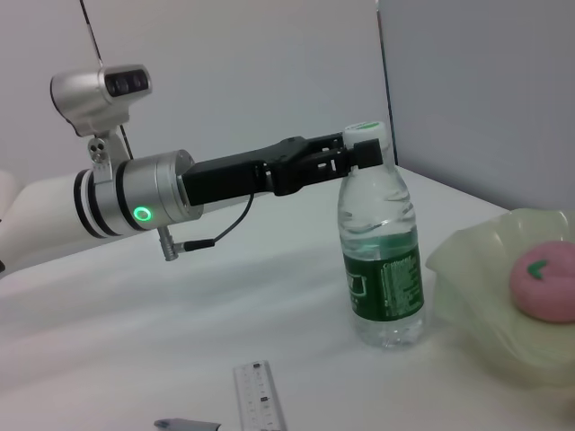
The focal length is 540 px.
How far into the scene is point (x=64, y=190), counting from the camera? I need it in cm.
about 43.1 cm
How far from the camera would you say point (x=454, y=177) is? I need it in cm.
about 77.4 cm
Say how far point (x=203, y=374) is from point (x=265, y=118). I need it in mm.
about 465 mm
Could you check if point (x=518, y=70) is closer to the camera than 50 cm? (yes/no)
no
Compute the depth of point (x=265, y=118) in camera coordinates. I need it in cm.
about 82.6 cm
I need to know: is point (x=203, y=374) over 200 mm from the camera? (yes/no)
yes
